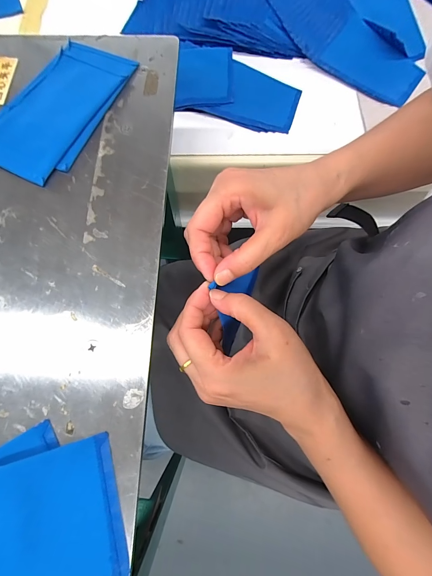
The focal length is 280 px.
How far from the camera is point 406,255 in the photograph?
18.8cm

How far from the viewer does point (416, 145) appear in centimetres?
26.5

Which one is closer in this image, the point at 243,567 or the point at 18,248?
the point at 18,248

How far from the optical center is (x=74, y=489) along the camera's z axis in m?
0.164

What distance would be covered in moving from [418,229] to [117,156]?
238 millimetres

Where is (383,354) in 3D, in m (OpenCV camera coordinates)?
(0.110, 0.044, 0.191)

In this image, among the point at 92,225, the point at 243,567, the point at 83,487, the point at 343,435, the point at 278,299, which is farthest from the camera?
the point at 243,567

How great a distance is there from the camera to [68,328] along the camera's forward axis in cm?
19.8

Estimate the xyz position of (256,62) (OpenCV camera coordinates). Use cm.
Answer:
(6.3, -36.5, 47.2)

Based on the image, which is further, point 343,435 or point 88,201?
point 88,201

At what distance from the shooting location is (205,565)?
87.1 centimetres

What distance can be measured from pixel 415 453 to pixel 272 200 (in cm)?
18.4

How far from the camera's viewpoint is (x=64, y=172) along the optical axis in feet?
0.786

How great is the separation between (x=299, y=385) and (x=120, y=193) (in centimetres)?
20.4

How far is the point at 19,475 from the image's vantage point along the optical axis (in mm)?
159

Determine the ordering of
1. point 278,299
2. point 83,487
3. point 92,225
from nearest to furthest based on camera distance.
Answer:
point 83,487
point 92,225
point 278,299

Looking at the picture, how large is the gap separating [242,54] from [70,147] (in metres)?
0.374

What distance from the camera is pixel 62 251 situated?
8.53 inches

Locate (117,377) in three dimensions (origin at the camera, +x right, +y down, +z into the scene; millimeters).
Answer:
(-69, 62, 190)

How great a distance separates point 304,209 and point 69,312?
18.6 centimetres

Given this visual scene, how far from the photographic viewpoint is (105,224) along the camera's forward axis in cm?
22.6

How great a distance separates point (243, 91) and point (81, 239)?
35.4cm

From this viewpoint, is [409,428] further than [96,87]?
No
